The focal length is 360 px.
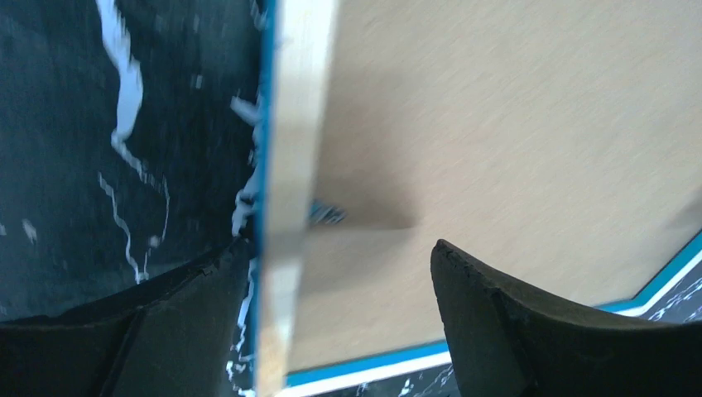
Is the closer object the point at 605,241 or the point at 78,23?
the point at 78,23

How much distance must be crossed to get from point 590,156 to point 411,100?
10.5cm

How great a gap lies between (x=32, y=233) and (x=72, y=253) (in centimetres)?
1.4

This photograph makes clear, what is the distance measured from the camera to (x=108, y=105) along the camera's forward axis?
0.335 ft

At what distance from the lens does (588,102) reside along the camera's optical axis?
14.7 cm

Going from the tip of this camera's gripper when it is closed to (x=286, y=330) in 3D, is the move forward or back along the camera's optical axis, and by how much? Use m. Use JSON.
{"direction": "forward", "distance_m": 0.034}

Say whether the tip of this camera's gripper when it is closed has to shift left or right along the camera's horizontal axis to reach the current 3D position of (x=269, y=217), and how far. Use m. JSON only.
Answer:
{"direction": "left", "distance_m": 0.025}

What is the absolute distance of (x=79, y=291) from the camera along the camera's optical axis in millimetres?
139

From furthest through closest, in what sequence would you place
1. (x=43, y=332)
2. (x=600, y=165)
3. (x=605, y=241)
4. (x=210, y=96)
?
(x=605, y=241) → (x=600, y=165) → (x=210, y=96) → (x=43, y=332)

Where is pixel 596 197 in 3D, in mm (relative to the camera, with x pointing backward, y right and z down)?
(-192, 137, -3)

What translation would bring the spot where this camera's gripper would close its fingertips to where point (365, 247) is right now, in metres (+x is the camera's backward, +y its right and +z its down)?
(-0.016, 0.012, 0.003)

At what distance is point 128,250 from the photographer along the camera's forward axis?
0.134m

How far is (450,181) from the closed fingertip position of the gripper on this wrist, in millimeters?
55

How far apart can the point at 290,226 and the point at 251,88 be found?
53 mm

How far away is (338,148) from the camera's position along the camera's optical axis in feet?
0.419

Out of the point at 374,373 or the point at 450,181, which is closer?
the point at 450,181

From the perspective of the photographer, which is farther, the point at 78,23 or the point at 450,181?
the point at 450,181

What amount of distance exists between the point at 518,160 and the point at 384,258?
0.247ft

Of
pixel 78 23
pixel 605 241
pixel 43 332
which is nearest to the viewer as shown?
pixel 43 332

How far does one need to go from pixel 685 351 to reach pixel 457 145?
108 millimetres

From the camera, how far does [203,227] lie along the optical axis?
0.452 ft

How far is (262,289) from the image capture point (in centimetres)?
15.7

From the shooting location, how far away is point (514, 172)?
0.162 m

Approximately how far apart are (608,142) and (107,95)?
202 mm

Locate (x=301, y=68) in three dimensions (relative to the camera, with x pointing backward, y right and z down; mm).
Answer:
(-103, -12, -39)

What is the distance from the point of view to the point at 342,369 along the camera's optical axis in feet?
0.751

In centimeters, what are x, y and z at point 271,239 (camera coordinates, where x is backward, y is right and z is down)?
(-14.0, -2.8, 1.5)
